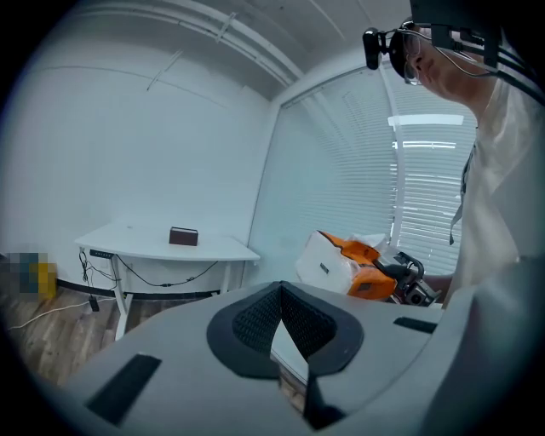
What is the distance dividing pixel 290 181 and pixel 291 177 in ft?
0.124

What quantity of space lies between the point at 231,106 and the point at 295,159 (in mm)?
1102

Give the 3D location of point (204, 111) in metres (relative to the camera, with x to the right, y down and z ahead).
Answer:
(-0.760, -1.148, 1.036)

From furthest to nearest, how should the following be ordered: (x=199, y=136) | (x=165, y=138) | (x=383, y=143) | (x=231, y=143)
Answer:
(x=231, y=143) > (x=199, y=136) > (x=165, y=138) > (x=383, y=143)

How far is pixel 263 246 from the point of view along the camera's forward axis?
3.731 ft

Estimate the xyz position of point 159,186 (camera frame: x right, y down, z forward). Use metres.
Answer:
(-1.078, -0.297, 0.936)

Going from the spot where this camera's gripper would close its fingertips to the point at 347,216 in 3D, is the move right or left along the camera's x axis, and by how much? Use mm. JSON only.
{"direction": "right", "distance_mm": 396}

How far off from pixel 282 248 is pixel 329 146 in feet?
2.712

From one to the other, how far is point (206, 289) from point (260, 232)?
3.170 ft

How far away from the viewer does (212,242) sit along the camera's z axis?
43.73 inches

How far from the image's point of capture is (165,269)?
39.29 inches

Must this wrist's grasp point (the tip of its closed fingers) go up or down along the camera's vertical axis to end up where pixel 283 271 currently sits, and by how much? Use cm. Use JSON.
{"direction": "down", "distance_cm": 35.6}

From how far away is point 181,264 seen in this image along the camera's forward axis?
110.2 centimetres

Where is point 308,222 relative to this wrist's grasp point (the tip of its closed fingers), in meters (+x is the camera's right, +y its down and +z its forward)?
(0.214, -0.021, 0.740)

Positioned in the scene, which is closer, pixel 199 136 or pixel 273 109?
pixel 199 136

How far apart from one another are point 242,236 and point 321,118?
1361mm

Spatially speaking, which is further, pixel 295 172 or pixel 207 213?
pixel 207 213

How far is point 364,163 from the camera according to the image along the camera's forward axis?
0.625 meters

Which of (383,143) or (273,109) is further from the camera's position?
(273,109)

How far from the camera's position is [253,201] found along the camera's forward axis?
1.324 m

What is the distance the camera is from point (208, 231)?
1304mm

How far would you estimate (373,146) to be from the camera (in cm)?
58.4

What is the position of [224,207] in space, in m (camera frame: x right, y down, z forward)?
(-0.574, -0.119, 1.375)

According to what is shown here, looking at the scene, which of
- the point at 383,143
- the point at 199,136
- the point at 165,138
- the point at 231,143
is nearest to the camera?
the point at 383,143

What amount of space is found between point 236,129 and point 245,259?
4.685 ft

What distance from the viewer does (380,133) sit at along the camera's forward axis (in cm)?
55.0

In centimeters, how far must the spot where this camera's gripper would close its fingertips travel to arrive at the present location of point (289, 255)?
85.0
